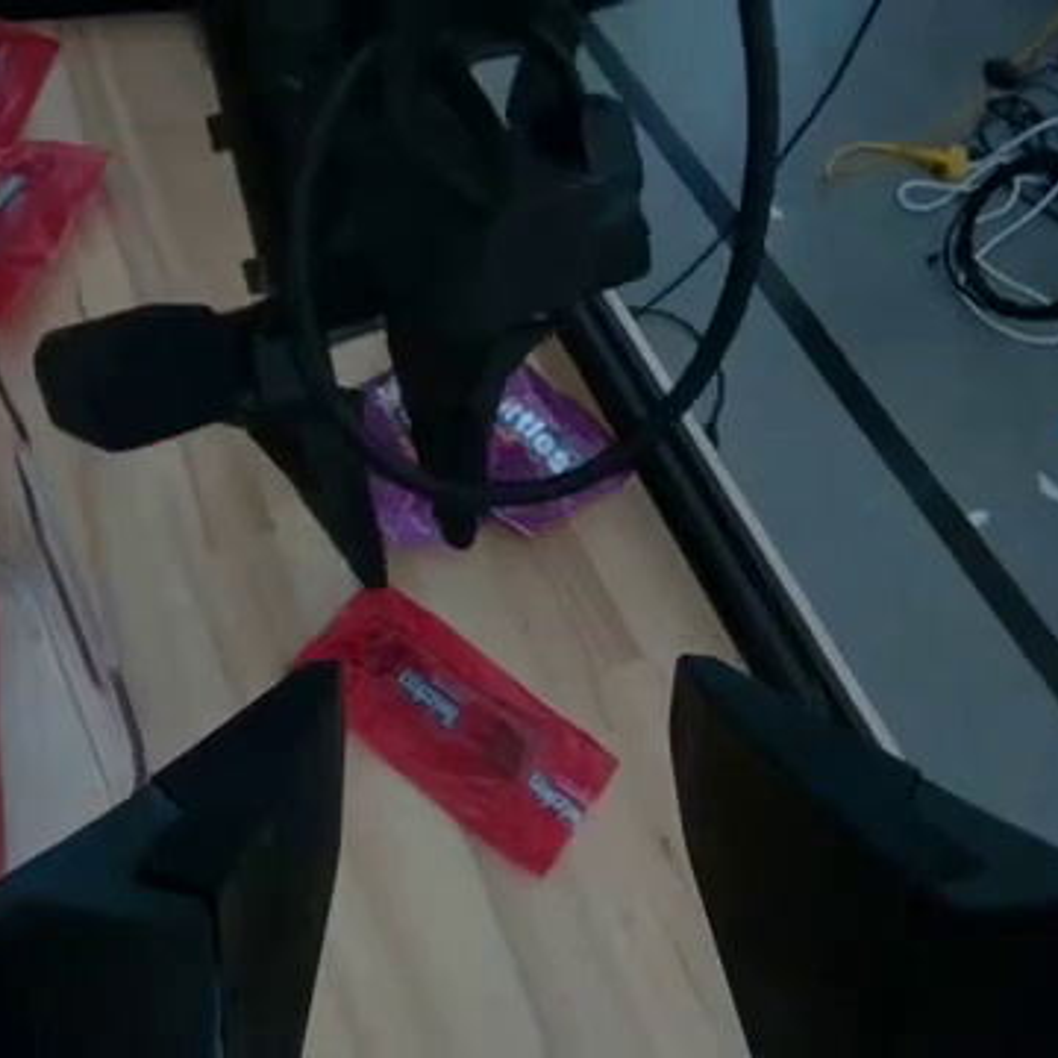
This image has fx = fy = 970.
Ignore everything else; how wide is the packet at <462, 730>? Approximately 5.1 cm
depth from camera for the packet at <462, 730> Approximately 33.2 cm
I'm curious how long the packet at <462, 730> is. Approximately 10.9 cm
